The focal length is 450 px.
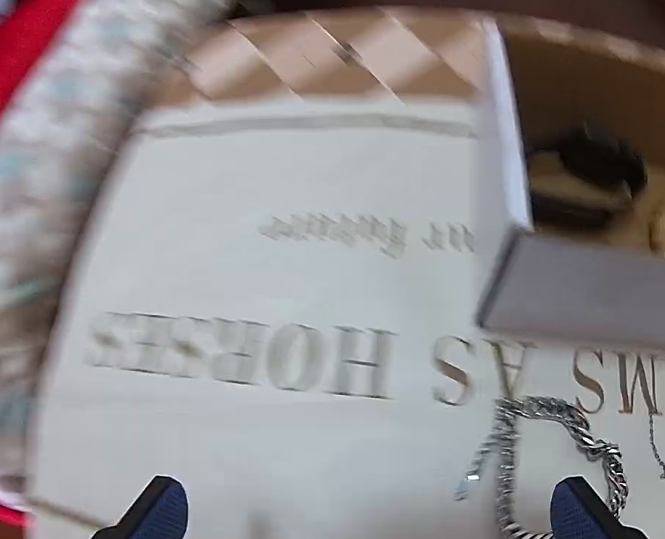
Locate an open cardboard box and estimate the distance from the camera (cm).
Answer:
[641,292], 12.6 cm

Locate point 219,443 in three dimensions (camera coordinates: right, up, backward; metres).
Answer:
(-0.046, -0.068, -0.165)

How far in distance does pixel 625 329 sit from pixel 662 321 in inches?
0.67

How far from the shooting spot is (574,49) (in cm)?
16.9

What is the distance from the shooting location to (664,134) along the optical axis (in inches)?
7.40

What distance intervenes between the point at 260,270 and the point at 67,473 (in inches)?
5.25

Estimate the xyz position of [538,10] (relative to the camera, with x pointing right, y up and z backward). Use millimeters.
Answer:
(590, 826, -1095)

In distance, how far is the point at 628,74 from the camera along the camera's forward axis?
0.169 meters

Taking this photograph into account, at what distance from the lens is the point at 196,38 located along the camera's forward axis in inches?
12.84

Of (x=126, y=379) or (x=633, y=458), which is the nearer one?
(x=633, y=458)

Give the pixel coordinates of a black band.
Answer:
(590, 176)

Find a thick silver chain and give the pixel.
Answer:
[507, 474]

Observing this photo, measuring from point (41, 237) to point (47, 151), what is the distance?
0.069m

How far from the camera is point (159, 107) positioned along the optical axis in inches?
11.04

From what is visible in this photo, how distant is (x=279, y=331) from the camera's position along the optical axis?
0.186m

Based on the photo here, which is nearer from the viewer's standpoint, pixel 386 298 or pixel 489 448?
pixel 489 448

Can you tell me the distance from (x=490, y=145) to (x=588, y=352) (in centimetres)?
9.5

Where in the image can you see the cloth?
[290, 424]

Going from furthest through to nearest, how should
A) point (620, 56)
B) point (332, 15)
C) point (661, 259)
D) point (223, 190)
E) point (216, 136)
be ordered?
point (332, 15) > point (216, 136) > point (223, 190) > point (620, 56) > point (661, 259)

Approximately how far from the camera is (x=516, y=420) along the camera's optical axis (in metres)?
0.155

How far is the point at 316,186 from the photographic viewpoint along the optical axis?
0.223 meters
